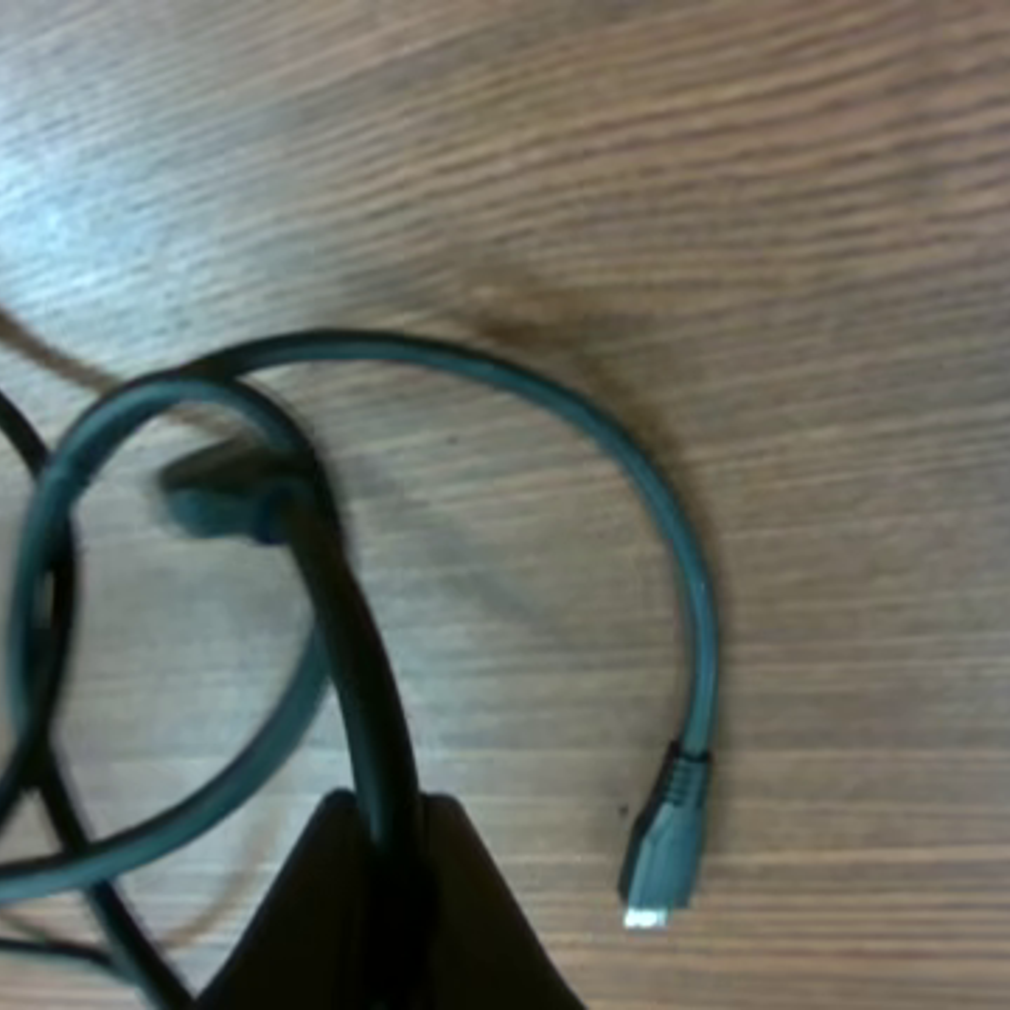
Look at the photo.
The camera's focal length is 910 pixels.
What's the camera depth reading for the small plug at (657, 885)? A rough figure will do.

202 mm

Find the true width of the small plug at (657, 885). A rough figure will do.

15 mm

